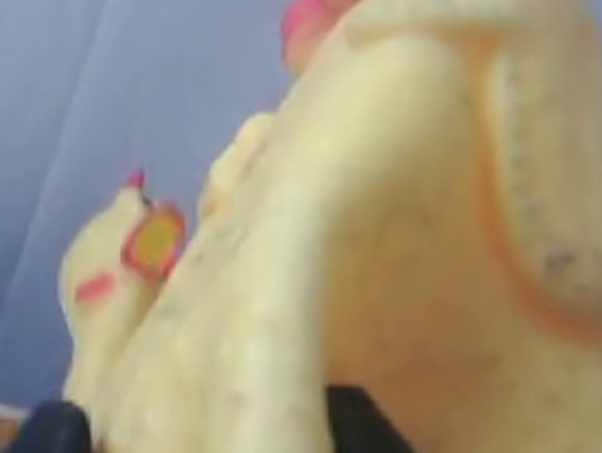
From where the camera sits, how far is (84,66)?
55.3cm

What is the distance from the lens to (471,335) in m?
0.133

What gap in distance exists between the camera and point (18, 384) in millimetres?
693

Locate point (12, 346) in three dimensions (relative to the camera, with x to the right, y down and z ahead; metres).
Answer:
(-0.184, 0.077, 0.676)

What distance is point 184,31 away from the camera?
0.531 metres

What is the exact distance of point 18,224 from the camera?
2.035 ft

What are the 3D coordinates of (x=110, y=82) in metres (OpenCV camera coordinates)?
(-0.099, -0.076, 0.555)

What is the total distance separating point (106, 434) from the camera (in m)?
0.115

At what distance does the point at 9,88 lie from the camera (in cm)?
56.9

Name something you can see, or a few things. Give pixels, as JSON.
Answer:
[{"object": "chicken", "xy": [434, 296]}]

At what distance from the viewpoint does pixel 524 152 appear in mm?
133

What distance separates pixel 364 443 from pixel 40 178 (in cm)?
52.0
